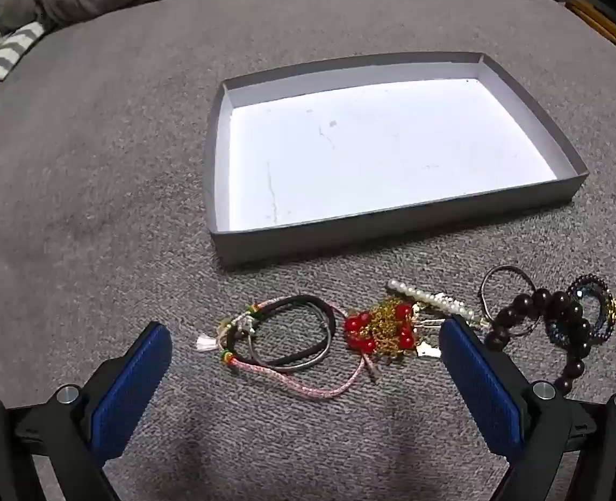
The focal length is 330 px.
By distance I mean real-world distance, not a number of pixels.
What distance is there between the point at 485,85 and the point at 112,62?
0.55 metres

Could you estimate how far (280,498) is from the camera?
0.470ft

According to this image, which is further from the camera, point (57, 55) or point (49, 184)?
point (57, 55)

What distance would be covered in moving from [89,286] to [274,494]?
194 mm

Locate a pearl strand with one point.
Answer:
[429, 297]

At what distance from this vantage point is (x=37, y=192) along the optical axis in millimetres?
275

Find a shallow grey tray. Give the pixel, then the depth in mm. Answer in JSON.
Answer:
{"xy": [568, 155], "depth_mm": 210}

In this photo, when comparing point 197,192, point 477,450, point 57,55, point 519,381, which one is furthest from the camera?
point 57,55

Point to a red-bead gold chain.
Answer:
(380, 324)

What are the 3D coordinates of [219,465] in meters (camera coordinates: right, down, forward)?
(-0.049, 0.121, 0.152)

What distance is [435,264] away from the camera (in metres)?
0.20

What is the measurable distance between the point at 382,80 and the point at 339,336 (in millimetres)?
262

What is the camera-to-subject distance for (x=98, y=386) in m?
0.07

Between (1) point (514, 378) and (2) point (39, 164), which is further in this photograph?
(2) point (39, 164)

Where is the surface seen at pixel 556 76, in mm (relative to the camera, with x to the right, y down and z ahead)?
(360, -242, 327)

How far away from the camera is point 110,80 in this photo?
1.233ft

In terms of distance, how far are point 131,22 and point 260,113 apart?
1.714 feet

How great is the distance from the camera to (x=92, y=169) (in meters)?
0.28

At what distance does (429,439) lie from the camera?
0.15 metres

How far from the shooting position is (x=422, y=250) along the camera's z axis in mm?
209
